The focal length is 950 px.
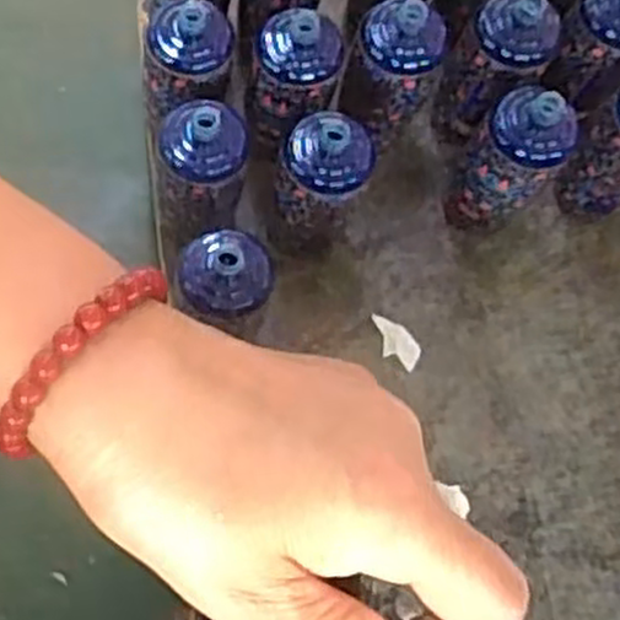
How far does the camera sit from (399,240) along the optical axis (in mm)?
997

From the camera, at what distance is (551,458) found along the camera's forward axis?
0.95m

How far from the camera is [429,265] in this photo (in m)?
1.00

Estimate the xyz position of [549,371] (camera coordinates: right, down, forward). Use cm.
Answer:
(23.1, 6.1, 98.1)

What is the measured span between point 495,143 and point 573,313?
0.695ft

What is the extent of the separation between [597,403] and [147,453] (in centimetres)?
83.2

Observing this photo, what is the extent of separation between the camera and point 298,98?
88.6cm

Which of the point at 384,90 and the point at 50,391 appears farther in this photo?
the point at 384,90

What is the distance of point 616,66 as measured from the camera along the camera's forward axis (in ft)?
3.15

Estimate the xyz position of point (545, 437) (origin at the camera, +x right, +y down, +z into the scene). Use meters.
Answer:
(0.223, 0.124, 0.960)

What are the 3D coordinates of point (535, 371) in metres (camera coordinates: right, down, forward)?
(0.218, 0.061, 0.978)

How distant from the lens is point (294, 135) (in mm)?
837

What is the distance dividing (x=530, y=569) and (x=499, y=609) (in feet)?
2.36

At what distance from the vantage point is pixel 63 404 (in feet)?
0.71

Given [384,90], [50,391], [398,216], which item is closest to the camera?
[50,391]

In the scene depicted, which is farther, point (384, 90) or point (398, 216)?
point (398, 216)

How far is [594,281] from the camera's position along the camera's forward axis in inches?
40.24

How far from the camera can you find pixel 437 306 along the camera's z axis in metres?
0.98

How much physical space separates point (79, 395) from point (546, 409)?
2.639ft

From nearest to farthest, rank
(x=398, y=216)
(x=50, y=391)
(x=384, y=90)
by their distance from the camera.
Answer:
(x=50, y=391)
(x=384, y=90)
(x=398, y=216)

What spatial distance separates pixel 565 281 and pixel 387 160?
0.715ft

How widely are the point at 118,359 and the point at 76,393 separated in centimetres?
1.3
